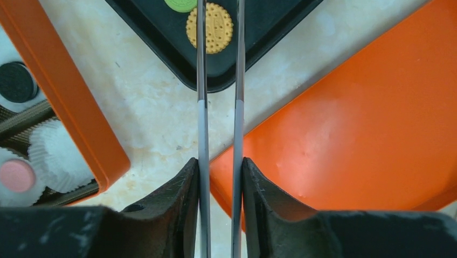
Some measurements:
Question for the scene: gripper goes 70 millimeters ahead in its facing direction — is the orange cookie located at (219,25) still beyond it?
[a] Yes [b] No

a

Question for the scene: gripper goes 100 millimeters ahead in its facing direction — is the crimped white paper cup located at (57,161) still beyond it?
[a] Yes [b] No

b

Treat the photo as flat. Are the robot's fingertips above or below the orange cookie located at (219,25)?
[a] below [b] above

a

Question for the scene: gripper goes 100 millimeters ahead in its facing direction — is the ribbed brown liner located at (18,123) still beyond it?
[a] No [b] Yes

a

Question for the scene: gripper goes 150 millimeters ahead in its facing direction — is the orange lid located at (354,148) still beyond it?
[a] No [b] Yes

a

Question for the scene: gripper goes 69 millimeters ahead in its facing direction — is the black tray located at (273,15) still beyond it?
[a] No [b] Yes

b

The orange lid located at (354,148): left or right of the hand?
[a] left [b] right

b

